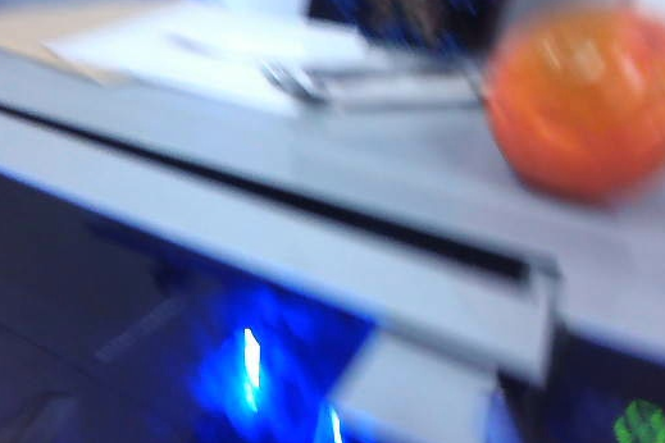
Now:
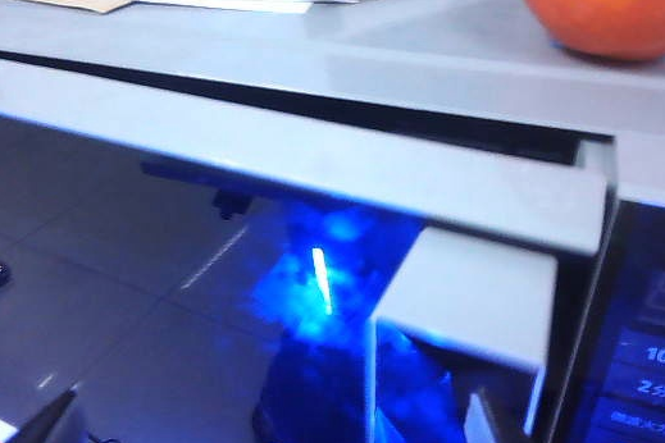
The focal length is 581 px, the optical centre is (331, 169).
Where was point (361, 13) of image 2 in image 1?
[343, 122]
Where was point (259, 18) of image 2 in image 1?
[249, 111]
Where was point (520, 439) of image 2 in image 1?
on the gripper
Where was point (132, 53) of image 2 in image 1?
[126, 126]
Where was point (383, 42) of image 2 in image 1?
[362, 152]
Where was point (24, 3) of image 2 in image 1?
[24, 62]
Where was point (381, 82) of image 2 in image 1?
[357, 188]
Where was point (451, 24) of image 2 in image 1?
[423, 144]
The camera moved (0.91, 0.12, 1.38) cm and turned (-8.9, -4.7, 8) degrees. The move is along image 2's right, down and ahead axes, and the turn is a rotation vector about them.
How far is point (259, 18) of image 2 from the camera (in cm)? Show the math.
In image 1: (249, 111)
Lens distortion: small
Corrected for the turn = (249, 111) rotated by (8.9, 4.7, -8) degrees = (282, 28)
Shift in x = 282 - 259 = 23 px
Pixels from centre = 282 - 331 = -49 px
Depth = (focal length · move right - pixels from centre · move ahead) / shift = (581 · 0.91 - (-49) · 1.38) / 23 = (528.71 - (-67.62)) / 23 = 596.33 / 23 = 25.9 cm
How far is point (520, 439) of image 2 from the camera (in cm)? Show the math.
In image 1: it moves with the camera, so can't triangulate
Depth by eye ≈ 8.4 cm
